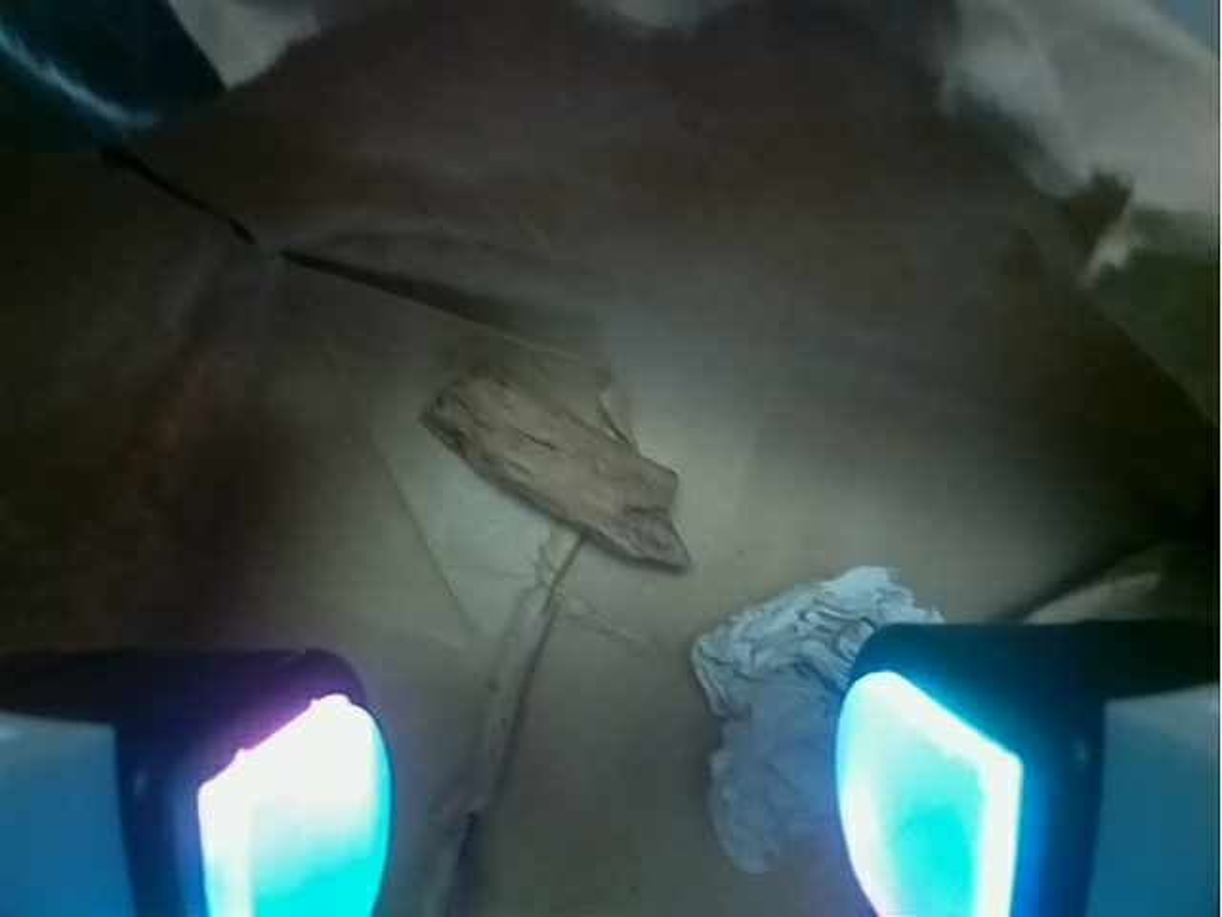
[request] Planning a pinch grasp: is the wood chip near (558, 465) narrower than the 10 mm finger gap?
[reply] no
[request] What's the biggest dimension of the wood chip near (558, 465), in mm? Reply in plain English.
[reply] It measures roughly 64 mm.
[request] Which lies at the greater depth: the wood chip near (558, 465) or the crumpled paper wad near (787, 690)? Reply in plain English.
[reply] The wood chip is further away.
